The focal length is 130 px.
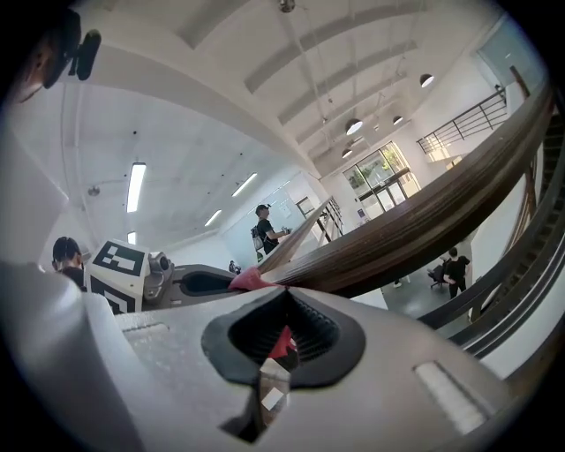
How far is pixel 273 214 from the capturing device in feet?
15.085

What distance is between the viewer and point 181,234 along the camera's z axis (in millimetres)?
4213

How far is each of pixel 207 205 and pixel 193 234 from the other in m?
1.403

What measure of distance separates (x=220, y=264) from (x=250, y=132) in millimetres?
5318

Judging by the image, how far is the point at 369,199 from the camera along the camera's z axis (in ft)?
18.559

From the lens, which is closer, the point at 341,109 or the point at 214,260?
the point at 341,109

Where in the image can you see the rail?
[424,230]

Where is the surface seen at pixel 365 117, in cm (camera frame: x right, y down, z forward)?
(289.9, -398.3, 380.0)

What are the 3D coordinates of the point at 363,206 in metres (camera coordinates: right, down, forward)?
(3.570, -0.844, 5.795)

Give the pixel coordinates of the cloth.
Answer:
[249,282]

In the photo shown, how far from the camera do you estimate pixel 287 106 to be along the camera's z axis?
2508 mm

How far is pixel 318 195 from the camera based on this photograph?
13.869 feet

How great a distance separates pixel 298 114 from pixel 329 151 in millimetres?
2839

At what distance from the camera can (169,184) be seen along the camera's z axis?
244.5 centimetres

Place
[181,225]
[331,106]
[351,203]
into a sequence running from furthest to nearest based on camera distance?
[351,203] → [181,225] → [331,106]

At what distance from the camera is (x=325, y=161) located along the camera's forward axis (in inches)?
210.54

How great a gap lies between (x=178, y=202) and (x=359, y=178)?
7008 mm

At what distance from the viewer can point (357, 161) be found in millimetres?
5285

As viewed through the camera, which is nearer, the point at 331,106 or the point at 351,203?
the point at 331,106
